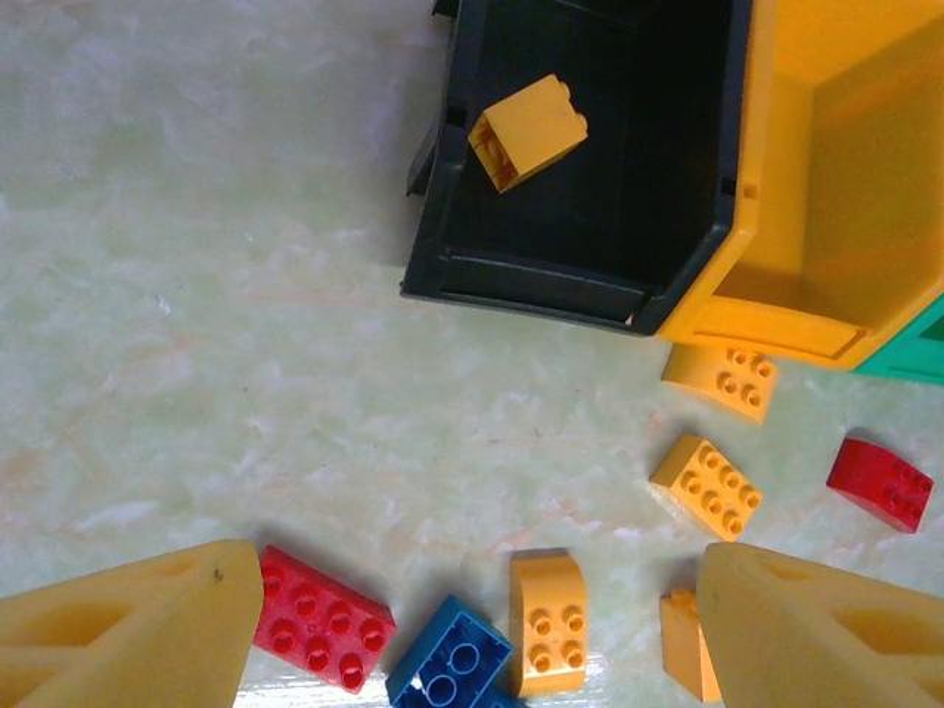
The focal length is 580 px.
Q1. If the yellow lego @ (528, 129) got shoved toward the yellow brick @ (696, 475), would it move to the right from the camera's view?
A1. Yes.

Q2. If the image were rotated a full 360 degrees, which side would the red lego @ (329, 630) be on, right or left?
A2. Left.

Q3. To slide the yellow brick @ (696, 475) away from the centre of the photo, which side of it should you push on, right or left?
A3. Left.

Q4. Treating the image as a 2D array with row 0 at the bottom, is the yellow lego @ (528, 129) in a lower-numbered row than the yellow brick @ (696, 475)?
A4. No.

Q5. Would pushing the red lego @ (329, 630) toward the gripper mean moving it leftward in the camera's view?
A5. No.

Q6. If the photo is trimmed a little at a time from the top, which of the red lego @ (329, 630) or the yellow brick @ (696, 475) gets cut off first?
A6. The yellow brick.

